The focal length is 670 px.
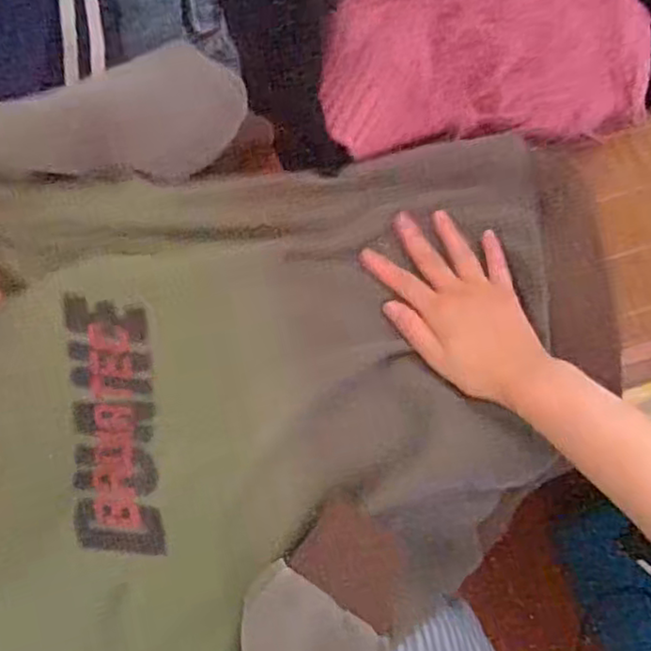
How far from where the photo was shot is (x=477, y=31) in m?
0.552

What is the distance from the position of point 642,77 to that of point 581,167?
0.260ft

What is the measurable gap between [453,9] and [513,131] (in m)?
0.104

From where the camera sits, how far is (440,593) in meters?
0.511

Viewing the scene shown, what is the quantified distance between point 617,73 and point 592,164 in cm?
6.7

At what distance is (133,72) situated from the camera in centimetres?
48.4

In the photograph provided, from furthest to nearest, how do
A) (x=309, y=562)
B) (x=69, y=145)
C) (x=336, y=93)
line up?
(x=336, y=93) → (x=69, y=145) → (x=309, y=562)

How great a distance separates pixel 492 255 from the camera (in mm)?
557

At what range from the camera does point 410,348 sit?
0.519 m

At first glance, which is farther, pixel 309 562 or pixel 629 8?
pixel 629 8

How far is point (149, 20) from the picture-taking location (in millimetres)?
490

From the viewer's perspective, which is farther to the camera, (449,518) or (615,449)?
(449,518)

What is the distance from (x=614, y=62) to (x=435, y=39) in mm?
136

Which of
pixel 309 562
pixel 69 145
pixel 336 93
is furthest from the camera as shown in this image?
pixel 336 93

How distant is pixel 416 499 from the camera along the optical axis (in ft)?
1.654

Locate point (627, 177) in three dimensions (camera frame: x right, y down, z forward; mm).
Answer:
(241, -116, 585)

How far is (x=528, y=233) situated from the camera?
1.837 feet

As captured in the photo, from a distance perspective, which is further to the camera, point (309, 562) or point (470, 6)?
point (470, 6)

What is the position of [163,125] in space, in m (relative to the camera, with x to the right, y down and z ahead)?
(-0.123, -0.146, 0.503)

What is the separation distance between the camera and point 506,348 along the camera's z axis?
0.508 meters

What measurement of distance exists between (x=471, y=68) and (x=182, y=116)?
0.229m

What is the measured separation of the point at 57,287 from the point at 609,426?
401mm

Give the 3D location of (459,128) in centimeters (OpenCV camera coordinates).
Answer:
(10.4, -15.5, 57.1)
